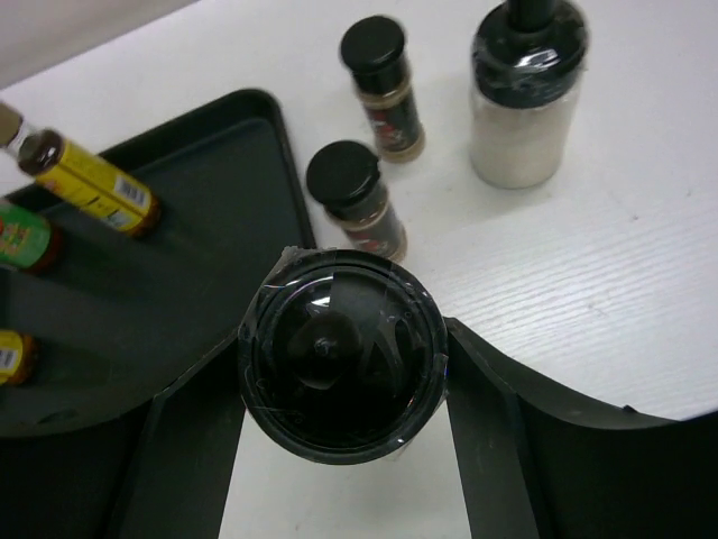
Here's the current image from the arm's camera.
Estimate how far the point at [324, 90] lies from the point at [499, 255] in the physical scene. (in millimetres)
Answer:
215 mm
Give me the range from the camera to the point at [688, 395]. (in millimetres)
Answer:
248 mm
how far away is the point at [324, 90] from the camera in this shot
(in millimetres)
Answer:
390 mm
how far away is the point at [650, 373] from the camera in this shot
(in millimetres)
Answer:
257 mm
